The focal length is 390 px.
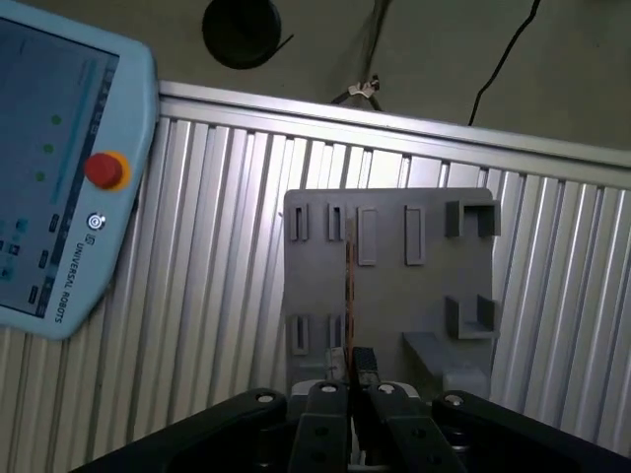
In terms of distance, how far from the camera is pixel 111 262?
36.7 cm

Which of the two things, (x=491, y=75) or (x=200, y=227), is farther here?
(x=491, y=75)

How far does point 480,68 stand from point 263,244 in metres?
1.091

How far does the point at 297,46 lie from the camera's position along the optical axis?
1.182 meters

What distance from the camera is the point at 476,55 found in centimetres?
117.2

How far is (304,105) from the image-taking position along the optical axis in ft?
1.273

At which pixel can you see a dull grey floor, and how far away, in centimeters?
[433, 50], 117.4 centimeters

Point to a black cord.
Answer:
(503, 59)

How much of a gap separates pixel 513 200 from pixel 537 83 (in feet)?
3.322

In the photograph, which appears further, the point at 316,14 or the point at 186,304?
the point at 316,14

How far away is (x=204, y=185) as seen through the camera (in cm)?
39.5

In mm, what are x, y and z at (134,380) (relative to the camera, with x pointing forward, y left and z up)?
(401, 188, -146)

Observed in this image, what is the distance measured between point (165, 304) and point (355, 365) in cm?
30.5

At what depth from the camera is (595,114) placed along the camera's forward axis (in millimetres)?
1171

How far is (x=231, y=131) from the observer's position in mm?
394

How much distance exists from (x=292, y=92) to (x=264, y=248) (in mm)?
916

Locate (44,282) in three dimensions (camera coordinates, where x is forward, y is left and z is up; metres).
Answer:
(0.369, 0.260, -0.040)

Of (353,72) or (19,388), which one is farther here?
(353,72)

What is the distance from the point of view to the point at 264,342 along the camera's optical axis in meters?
0.396
